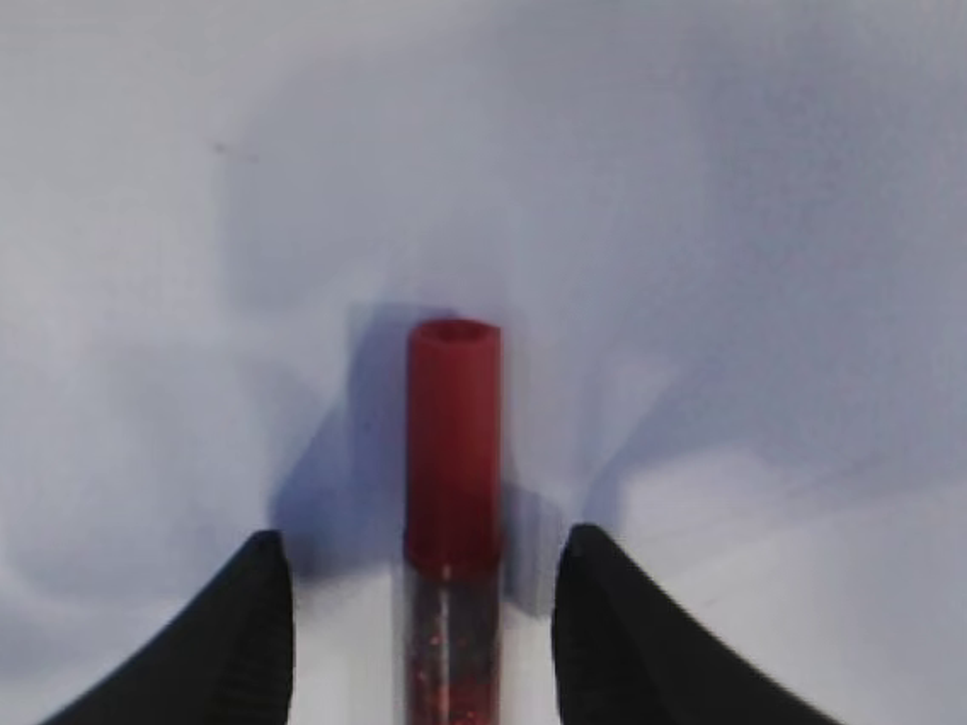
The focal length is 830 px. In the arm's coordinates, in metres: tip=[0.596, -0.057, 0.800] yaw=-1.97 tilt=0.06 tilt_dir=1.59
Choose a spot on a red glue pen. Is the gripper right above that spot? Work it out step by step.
Red glue pen: at (452, 513)
Where the gripper would land: (417, 551)
Offset right in the picture ≈ 0.005 m
Offset up in the picture ≈ 0.012 m
Picture right, in the arm's axes = (cos(yaw), sin(yaw)) = (cos(-1.97), sin(-1.97)) = (-0.389, -0.921)
Picture up, in the arm's axes = (-sin(yaw), cos(yaw)) = (0.921, -0.389)
Move = offset right · picture right + offset up · picture up = 0.005 · (-0.389, -0.921) + 0.012 · (0.921, -0.389) = (0.009, -0.009) m
Goal = tip + move = (0.596, -0.057) + (0.009, -0.009) = (0.605, -0.066) m
Distance to move = √(0.009² + (-0.009)²) = 0.013 m
Lined up (within 0.02 m)? 0.013 < 0.02, so yes
